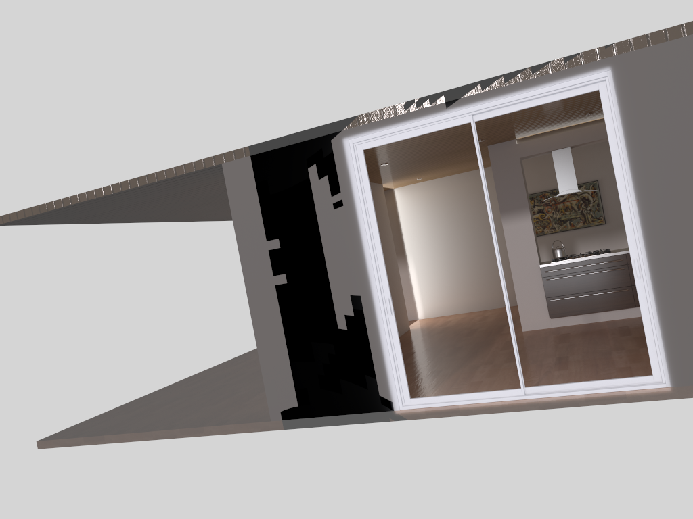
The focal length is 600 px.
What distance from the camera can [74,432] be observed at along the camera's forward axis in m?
7.50

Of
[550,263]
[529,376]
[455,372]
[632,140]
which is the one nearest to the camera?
[632,140]

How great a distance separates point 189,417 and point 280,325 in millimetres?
1957

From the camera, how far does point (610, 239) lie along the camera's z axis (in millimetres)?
10768

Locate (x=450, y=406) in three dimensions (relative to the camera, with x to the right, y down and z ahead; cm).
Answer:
(95, 135, 549)

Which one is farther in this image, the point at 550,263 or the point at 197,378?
the point at 197,378

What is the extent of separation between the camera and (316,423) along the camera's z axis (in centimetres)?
599

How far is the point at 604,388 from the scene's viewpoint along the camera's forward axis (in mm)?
5040

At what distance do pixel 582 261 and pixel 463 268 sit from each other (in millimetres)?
3708

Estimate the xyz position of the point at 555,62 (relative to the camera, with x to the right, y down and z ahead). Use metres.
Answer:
(1.73, -1.63, 4.96)

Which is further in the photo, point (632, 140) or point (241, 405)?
point (241, 405)

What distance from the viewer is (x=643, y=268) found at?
4.85 meters

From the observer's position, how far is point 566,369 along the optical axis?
19.6 feet

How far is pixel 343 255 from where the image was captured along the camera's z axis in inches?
227

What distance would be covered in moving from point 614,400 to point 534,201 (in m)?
6.70

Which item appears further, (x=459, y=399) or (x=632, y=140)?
(x=459, y=399)

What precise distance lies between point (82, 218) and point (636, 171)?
6.79 metres

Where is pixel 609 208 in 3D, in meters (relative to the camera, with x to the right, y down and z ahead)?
(4.70, -0.91, 10.74)

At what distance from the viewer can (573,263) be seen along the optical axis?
8.18 metres

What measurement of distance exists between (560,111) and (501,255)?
16.2 feet

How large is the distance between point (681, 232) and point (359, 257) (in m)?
2.71

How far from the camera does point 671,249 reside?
4.75 m

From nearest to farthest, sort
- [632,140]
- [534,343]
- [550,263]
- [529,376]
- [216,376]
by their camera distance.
1. [632,140]
2. [529,376]
3. [534,343]
4. [550,263]
5. [216,376]
